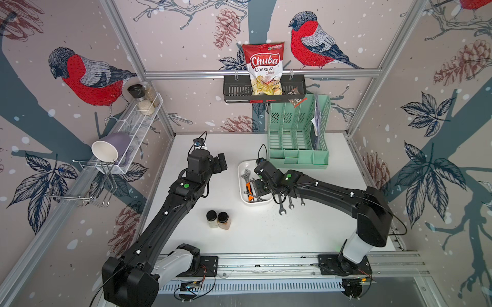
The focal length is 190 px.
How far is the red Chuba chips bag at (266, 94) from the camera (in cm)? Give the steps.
Physical size ~ 14.4 cm
Edge pixels: (252, 94), (281, 93)
Size in pixels = sqrt((281 - 252)**2 + (94 - 93)**2) = 29 px
Distance = focal length * physical size / size in pixels = 190 * 14.4 / 29 = 94.3 cm
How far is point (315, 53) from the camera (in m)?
0.91
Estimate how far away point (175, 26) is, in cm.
80.7
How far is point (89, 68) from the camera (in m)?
0.67
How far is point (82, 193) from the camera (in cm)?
58.3
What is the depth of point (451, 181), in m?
0.64
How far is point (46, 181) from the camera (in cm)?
52.9
